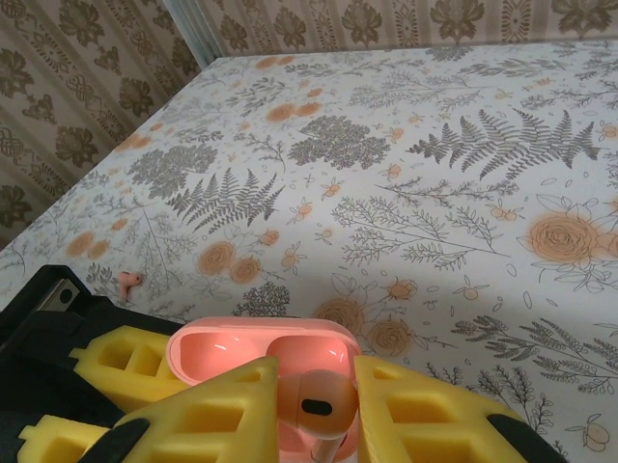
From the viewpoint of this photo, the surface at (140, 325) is 136 mm away.
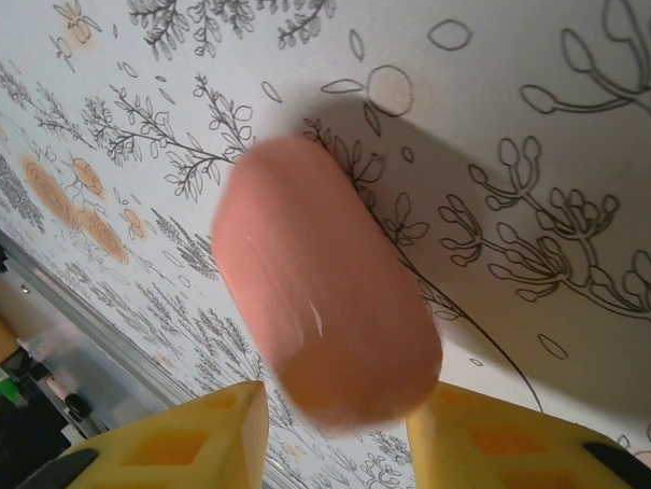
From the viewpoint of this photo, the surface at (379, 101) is 74 mm away.
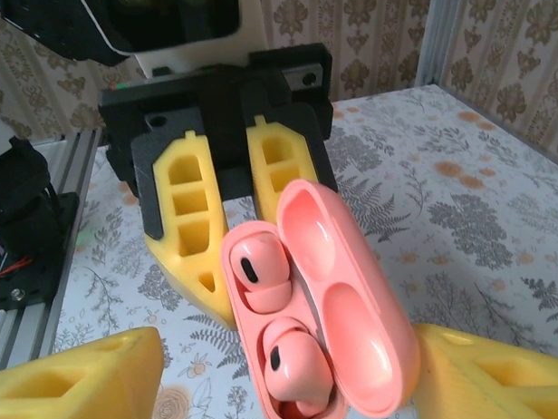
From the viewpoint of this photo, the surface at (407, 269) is 405 mm away.
